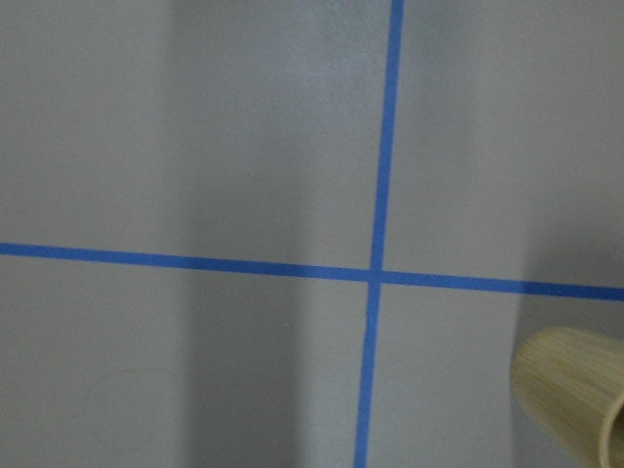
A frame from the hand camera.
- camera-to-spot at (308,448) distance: 35.9 centimeters.
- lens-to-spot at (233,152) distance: 36.6 centimeters.
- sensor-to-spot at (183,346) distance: 36.7 centimeters.
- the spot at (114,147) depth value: 37.2 centimeters.
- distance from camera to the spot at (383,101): 35.9 centimeters.
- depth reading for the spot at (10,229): 37.7 centimeters.
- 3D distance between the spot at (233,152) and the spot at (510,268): 23.8 centimeters.
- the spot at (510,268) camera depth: 35.1 centimeters.
